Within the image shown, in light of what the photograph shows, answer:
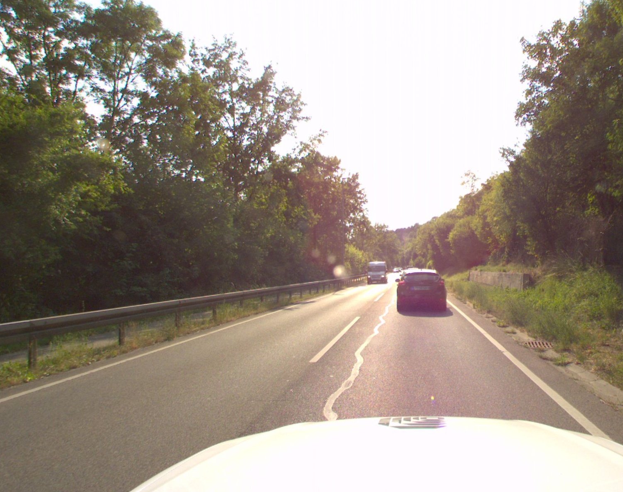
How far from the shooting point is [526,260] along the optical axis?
20.9m

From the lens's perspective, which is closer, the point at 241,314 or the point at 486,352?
the point at 486,352

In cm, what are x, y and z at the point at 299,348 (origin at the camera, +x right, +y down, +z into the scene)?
(-14, 194, 786)

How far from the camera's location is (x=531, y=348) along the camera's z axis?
263 inches

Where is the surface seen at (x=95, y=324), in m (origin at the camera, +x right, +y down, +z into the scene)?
(-3.83, 1.48, 8.61)

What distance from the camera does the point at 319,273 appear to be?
41.6 meters

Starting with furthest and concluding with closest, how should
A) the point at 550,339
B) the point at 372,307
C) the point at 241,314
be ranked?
the point at 372,307, the point at 241,314, the point at 550,339

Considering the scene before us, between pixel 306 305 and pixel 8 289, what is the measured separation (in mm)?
9143

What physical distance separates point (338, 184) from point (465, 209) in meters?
17.5

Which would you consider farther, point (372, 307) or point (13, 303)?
point (372, 307)

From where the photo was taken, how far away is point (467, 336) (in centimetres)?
815

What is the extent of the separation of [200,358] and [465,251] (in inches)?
1529

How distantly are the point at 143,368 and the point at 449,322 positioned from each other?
6978mm

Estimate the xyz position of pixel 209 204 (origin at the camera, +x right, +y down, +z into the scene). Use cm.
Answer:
(-412, -176, 1925)

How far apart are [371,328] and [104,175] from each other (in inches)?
321

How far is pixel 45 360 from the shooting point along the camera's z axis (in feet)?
24.9

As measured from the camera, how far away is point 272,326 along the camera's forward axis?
11323 mm

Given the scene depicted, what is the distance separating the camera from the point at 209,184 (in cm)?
2023

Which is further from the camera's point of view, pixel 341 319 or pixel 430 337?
pixel 341 319

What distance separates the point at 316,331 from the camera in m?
9.90

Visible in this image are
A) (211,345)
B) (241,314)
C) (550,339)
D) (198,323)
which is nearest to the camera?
(550,339)

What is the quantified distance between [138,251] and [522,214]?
15424 millimetres

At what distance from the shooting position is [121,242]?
58.2 feet
